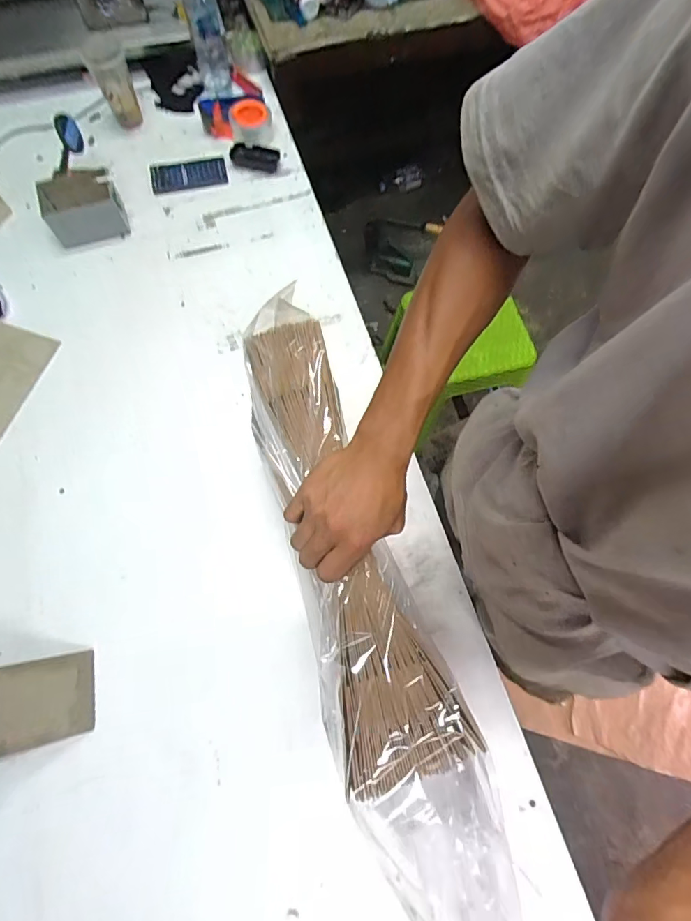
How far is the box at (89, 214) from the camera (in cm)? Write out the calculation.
Opposite edges: (41, 216), (121, 199)
Real size ≈ 16.4 cm
Apparent size = √((121 − 41)² + (216 − 199)²) = 82 px
Focal length ≈ 450 px
Distance = focal length × real size / apparent size = 450 × 16.4 / 82 = 90.0 cm
